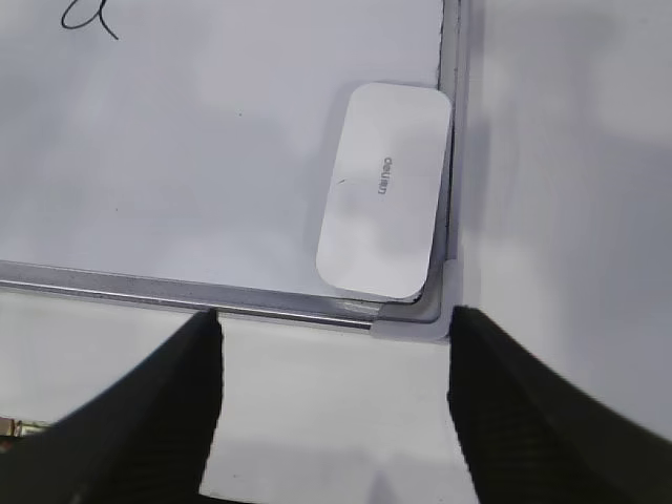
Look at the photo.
Q1. Distance of the spot at pixel column 222, row 59 relative to the eraser at pixel column 382, row 190?
[1] 10.3 inches [2] 6.7 inches
A1. 2

Q2. For this image, determine the depth of the eraser at pixel column 382, row 190.
[1] 24.2 inches [2] 11.6 inches
A2. 2

Q3. Which lies at the greater depth: the spot at pixel column 83, row 416 or the spot at pixel column 507, row 195?
[1] the spot at pixel column 507, row 195 [2] the spot at pixel column 83, row 416
A3. 1

